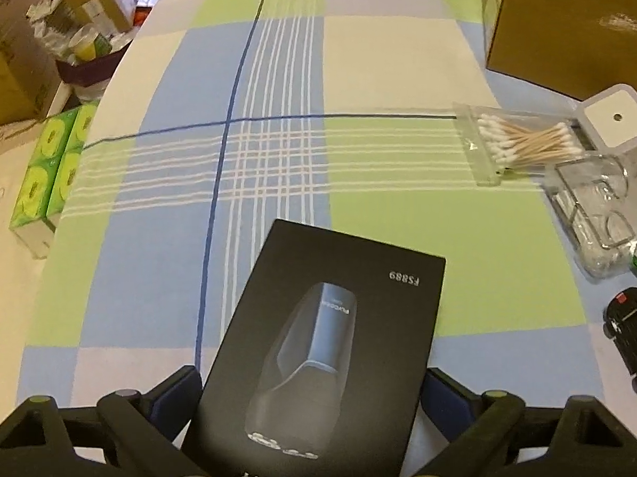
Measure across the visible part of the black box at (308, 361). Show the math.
True size ≈ 6.8 cm
Endpoints: (223, 341), (419, 389)
Size in the image = √((419 − 223)² + (389 − 341)²) = 202 px
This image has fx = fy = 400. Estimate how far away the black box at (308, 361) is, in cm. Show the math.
Distance from the camera = focal length × true size ÷ size in the image = 400 × 6.8 ÷ 202 = 13.5 cm
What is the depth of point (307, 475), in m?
0.112
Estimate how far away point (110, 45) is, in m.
0.765
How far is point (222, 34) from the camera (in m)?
0.347
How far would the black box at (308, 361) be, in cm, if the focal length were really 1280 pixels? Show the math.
Distance from the camera = focal length × true size ÷ size in the image = 1280 × 6.8 ÷ 202 = 43.1 cm
